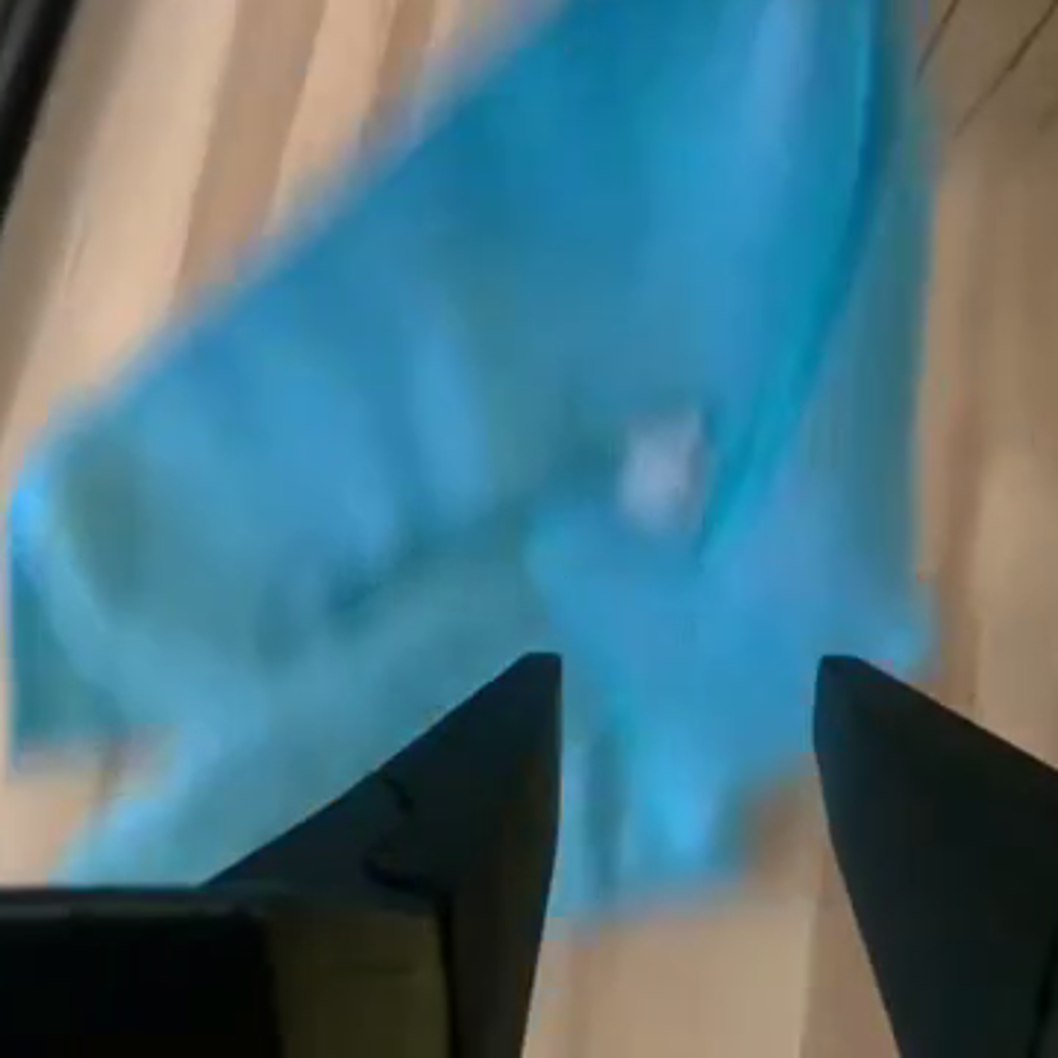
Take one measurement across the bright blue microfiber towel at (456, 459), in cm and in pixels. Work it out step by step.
True size ≈ 27.6 cm
Endpoints: (30, 462), (908, 456)
Size in pixels = √((908 − 30)² + (462 − 456)²) = 878 px
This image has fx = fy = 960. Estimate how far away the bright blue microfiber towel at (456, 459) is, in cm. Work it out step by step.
Distance = focal length × true size / size in pixels = 960 × 27.6 / 878 = 30.2 cm
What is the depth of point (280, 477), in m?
0.297
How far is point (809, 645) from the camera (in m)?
0.287
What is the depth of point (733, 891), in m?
0.280
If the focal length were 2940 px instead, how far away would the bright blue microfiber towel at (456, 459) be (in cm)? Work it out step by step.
Distance = focal length × true size / size in pixels = 2940 × 27.6 / 878 = 92.4 cm
